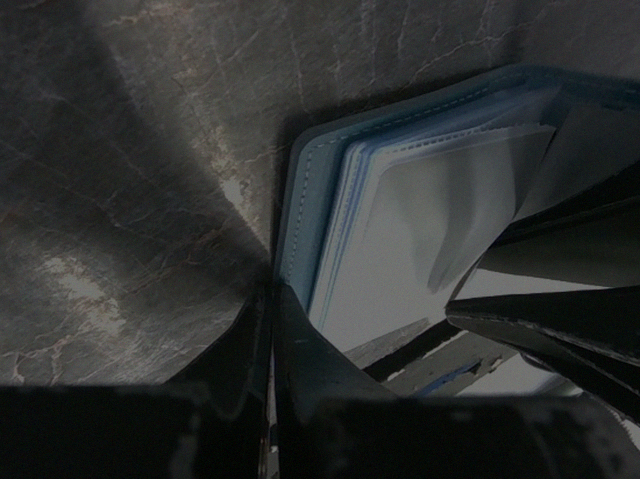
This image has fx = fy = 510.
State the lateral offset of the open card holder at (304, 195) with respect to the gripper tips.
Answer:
Right by 0.8 centimeters.
